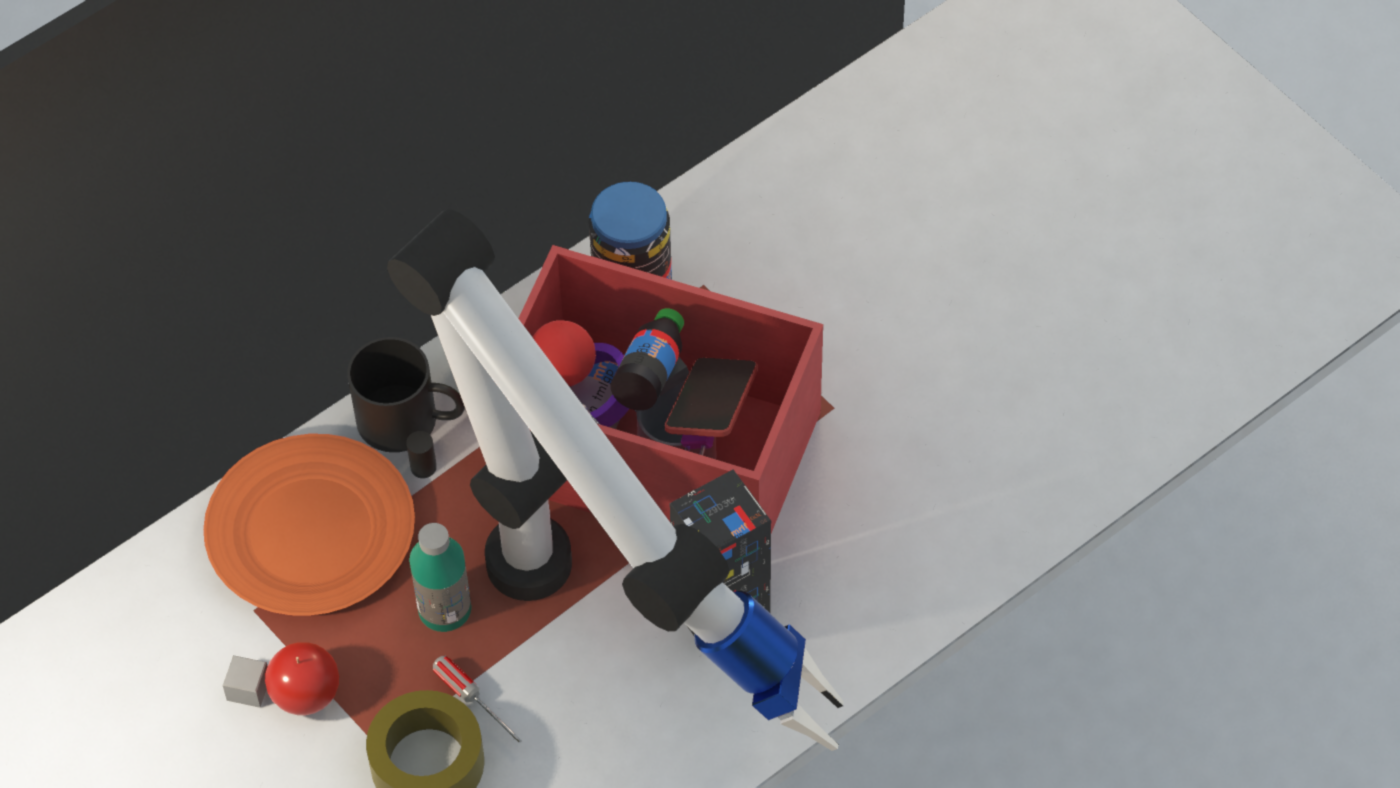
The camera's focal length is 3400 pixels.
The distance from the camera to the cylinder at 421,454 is 11.7 ft.
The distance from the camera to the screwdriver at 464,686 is 11.3 ft.
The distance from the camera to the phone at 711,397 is 11.5 ft.
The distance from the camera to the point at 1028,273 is 12.3 ft.
